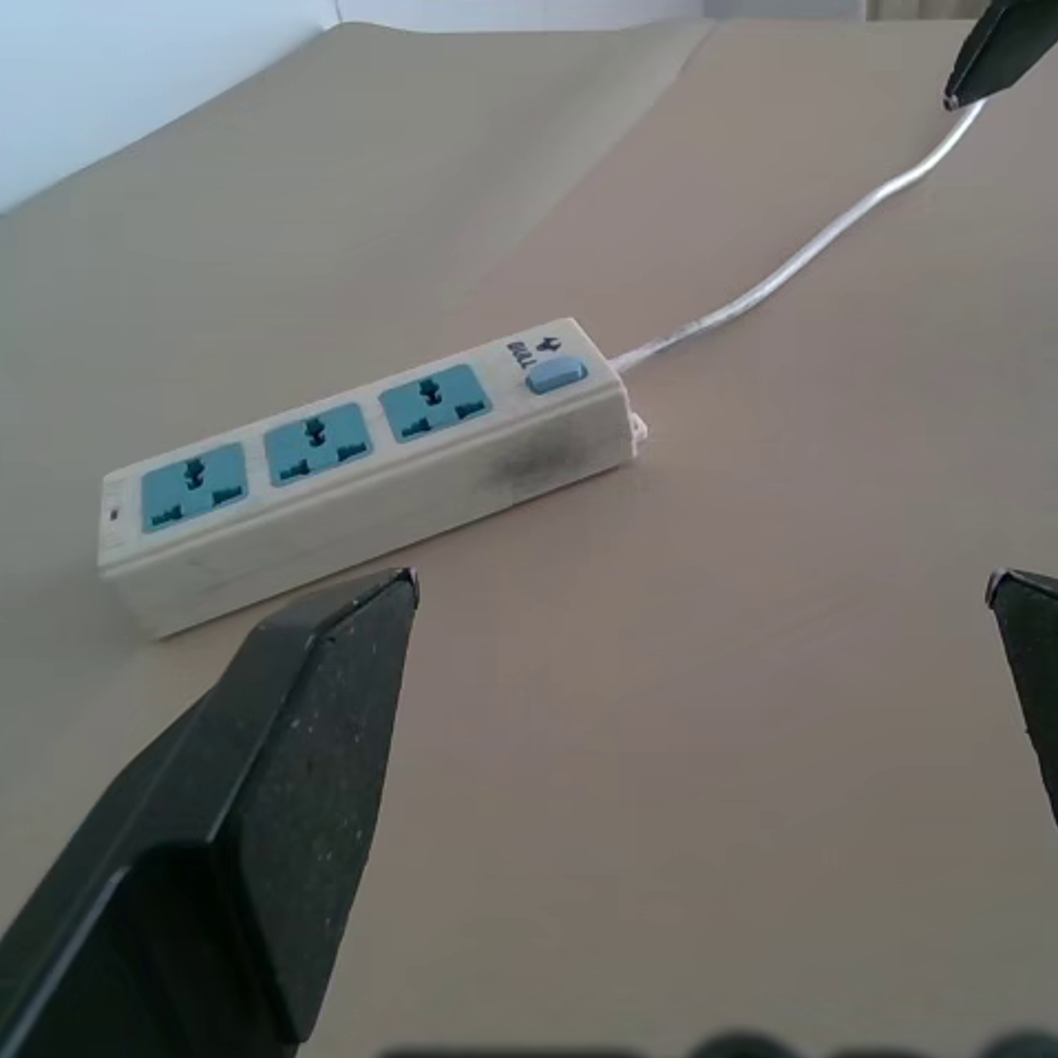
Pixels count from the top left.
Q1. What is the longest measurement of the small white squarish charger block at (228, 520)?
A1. 17.0 centimeters

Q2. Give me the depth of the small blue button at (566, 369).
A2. 29.2 centimeters

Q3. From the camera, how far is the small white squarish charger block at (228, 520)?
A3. 26.6 centimeters

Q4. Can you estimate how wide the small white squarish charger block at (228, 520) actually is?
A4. 5.7 centimeters

